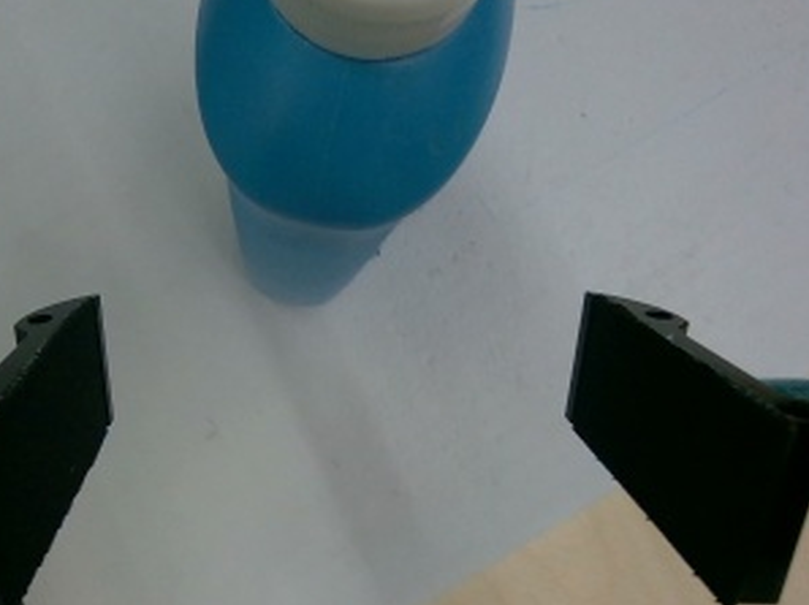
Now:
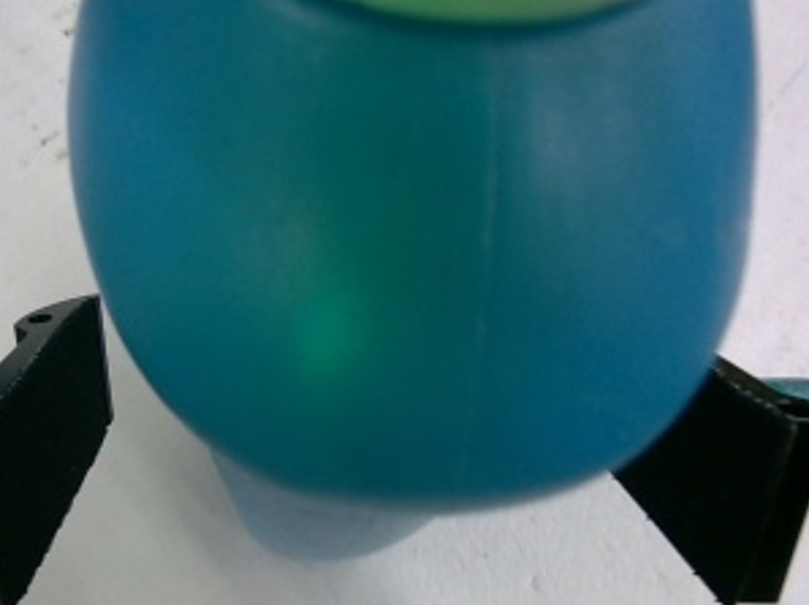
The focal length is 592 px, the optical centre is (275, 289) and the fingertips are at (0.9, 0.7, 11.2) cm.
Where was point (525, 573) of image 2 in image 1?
[426, 353]
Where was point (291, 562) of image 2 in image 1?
[283, 308]
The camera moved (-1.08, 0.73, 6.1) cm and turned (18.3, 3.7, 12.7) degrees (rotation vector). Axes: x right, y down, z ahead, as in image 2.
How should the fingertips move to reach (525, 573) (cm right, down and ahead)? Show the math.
Match in image 1: (426, 353)
Lens distortion: small
Without the rotation = (426, 353) rotated by (-18.3, -3.7, -12.7) degrees = (429, 519)
Shift in x = 429 - 525 = -96 px
Pixels from centre = 429 - 275 = 154 px
Depth = (focal length * move right - pixels from centre * move ahead) / shift = (592 * (-1.08) - 154 * 6.1) / (-96) = (-639.36 - 939.4) / (-96) = -1578.76 / (-96) = 16.4 cm
Right of the camera = (x - centre x) * depth / focal length = (525 - 275) * 16.4 / 592 = 6.9 cm
Down from the camera = (y - centre y) * depth / focal length = (573 - 289) * 16.4 / 592 = 7.9 cm
Offset = (right, down, depth) - fingertips = (6.9, 7.9, 16.4) - (0.9, 0.7, 11.2) = (6.0, 7.2, 5.2) cm
If I closed now, would that point be between the fingertips? no
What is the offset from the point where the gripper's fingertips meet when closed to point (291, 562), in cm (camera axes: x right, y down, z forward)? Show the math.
Match in image 1: (283, 308)
Lens distortion: small
Without the rotation = (283, 308) rotated by (-18.3, -3.7, -12.7) degrees = (270, 507)
Shift in y = 507 - 562 = -55 px
Pixels from centre = 507 - 289 = 218 px
Depth = (focal length * move down - pixels from centre * move ahead) / shift = (592 * 0.73 - 218 * 6.1) / (-55) = (432.16 - 1329.8) / (-55) = -897.64 / (-55) = 16.3 cm
Right of the camera = (x - centre x) * depth / focal length = (291 - 275) * 16.3 / 592 = 0.4 cm
Down from the camera = (y - centre y) * depth / focal length = (562 - 289) * 16.3 / 592 = 7.5 cm
Offset = (right, down, depth) - fingertips = (0.4, 7.5, 16.3) - (0.9, 0.7, 11.2) = (-0.5, 6.8, 5.1) cm
If I closed now, would that point be between the fingertips? no
